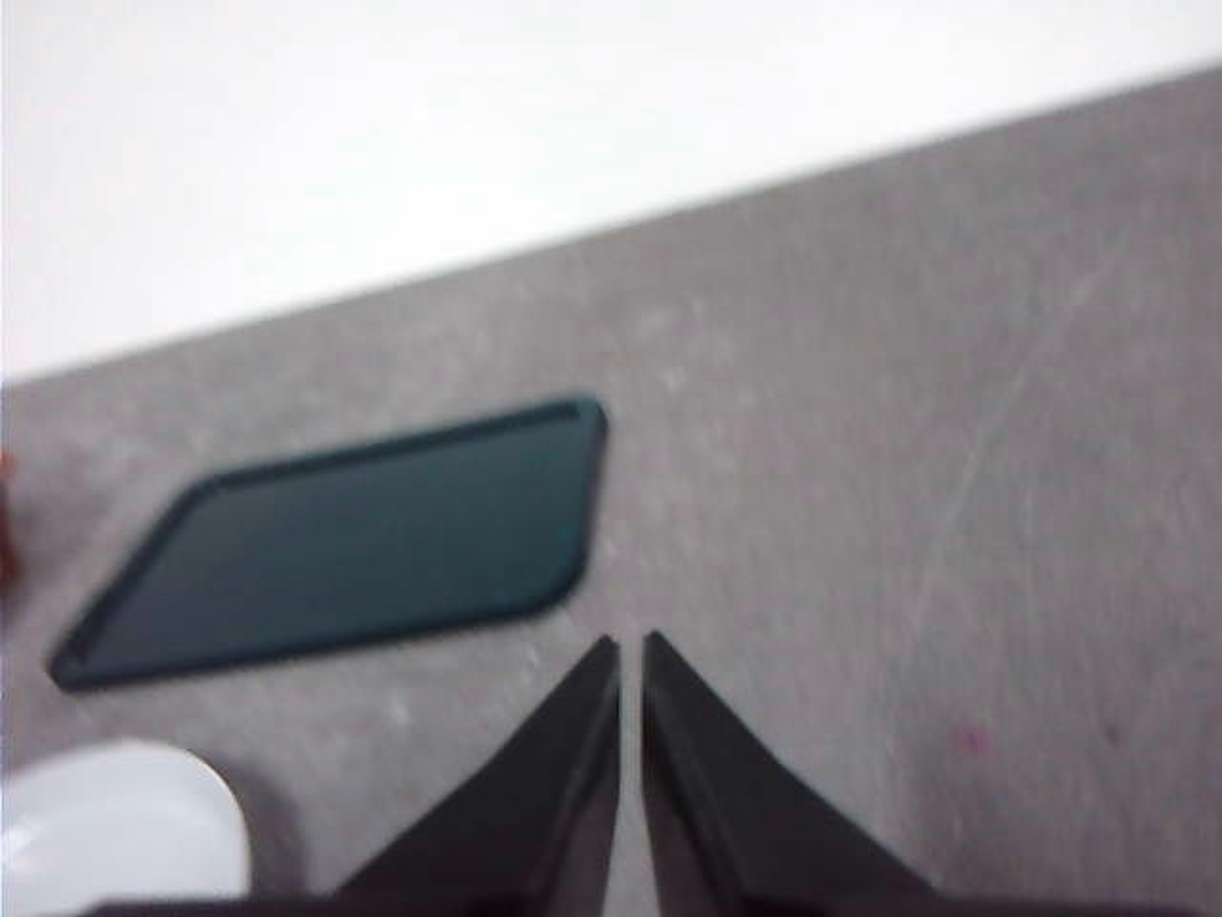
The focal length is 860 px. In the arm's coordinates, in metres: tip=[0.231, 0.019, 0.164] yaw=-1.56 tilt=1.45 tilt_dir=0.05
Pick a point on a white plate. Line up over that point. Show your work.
White plate: pixel (121, 820)
Going straight down, the gripper lands: below the picture
Offset right in the picture ≈ -0.238 m
Offset up in the picture ≈ 0.123 m
Picture right, in the arm's axes = (cos(yaw), sin(yaw)) = (cos(-1.56), sin(-1.56)) = (0.011, -1.000)
Picture up, in the arm's axes = (-sin(yaw), cos(yaw)) = (1.000, 0.011)
Move = offset right × picture right + offset up × picture up = -0.238 × (0.011, -1.000) + 0.123 × (1.000, 0.011) = (0.120, 0.239) m
New position = tip + move = (0.231, 0.019) + (0.120, 0.239) = (0.351, 0.258) m
Length of the move = √(0.120² + 0.239²) = 0.267 m
Lined up before the move (within 0.02 m)? 0.267 ≥ 0.02, so no
